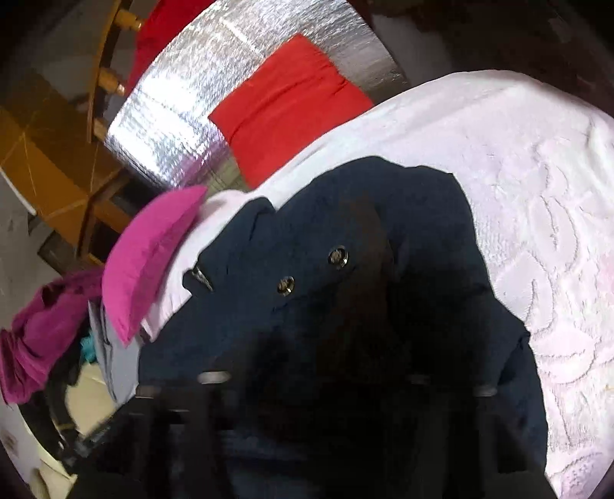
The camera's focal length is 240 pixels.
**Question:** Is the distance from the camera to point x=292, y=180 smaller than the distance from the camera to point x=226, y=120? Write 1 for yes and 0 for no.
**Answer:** 1

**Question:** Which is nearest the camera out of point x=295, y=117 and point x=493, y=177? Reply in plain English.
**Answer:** Of point x=493, y=177 and point x=295, y=117, the one nearer the lens is point x=493, y=177.

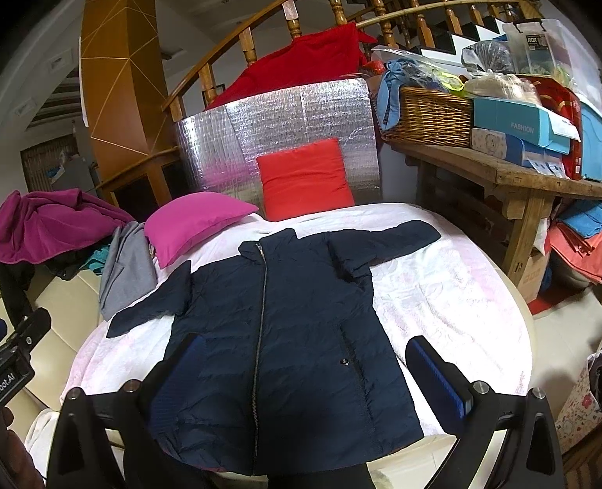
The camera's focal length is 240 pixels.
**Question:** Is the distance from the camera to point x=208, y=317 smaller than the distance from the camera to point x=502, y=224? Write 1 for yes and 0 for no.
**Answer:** 1

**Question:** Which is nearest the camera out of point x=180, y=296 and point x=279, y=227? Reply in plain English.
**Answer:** Of point x=279, y=227 and point x=180, y=296, the one nearer the lens is point x=180, y=296.

